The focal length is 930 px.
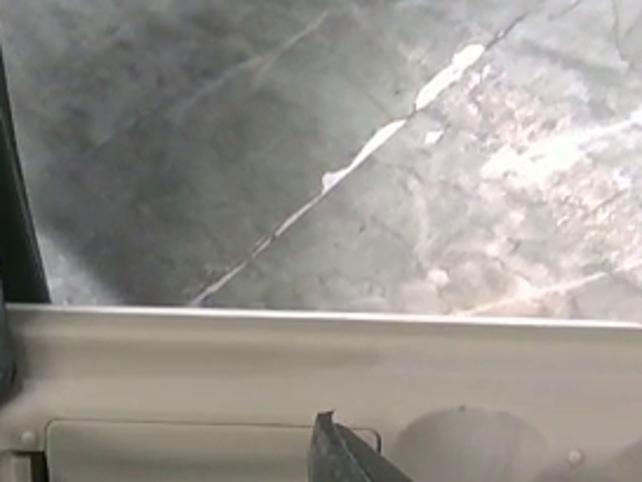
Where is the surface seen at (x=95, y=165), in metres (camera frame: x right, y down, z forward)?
(-0.059, -0.020, 0.237)

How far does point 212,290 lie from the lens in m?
0.221

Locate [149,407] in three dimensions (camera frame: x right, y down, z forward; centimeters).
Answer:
(-2.8, 2.7, 14.9)

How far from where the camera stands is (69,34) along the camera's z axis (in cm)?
24.7

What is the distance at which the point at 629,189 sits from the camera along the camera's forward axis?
0.201 meters

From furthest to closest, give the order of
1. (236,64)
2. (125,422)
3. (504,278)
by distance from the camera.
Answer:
(236,64) → (504,278) → (125,422)

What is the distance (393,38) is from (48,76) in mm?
93

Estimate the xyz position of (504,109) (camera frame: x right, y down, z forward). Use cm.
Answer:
(3.8, -2.8, 21.1)

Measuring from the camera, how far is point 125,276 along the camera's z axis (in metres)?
0.228

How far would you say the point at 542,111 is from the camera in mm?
209

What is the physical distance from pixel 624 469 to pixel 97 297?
0.129 meters

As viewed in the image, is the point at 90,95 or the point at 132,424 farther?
the point at 90,95

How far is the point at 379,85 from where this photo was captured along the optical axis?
0.722 ft

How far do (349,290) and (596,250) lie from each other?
2.03 inches

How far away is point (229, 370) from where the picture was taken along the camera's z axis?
15.2 cm

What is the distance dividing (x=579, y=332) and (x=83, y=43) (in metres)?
0.151

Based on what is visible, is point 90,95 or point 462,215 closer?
point 462,215

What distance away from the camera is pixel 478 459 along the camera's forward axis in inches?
6.21

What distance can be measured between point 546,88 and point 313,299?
0.067 m

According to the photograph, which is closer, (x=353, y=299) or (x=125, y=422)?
(x=125, y=422)

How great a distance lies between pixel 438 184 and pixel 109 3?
0.101m

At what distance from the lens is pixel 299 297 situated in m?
0.215

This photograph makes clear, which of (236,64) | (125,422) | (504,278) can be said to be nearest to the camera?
(125,422)
